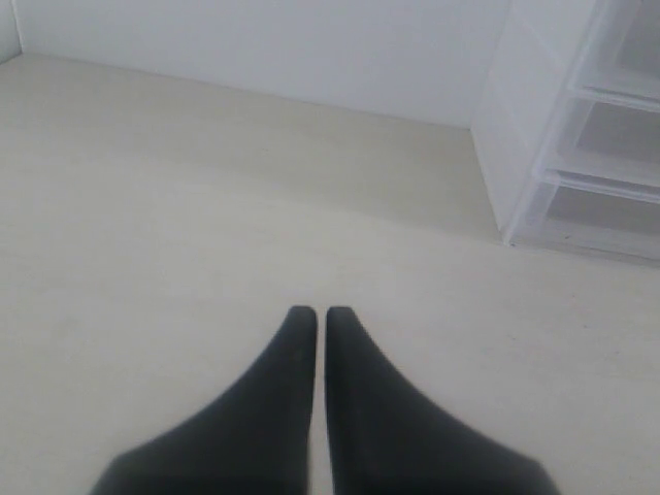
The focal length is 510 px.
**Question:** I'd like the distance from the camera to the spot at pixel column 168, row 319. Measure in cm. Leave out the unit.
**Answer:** 33.9

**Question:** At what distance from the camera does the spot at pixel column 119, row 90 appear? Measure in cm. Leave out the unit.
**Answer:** 61.8

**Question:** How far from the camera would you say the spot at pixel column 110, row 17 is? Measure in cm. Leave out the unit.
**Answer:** 63.8

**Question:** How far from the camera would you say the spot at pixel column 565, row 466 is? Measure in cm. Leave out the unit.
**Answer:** 29.3

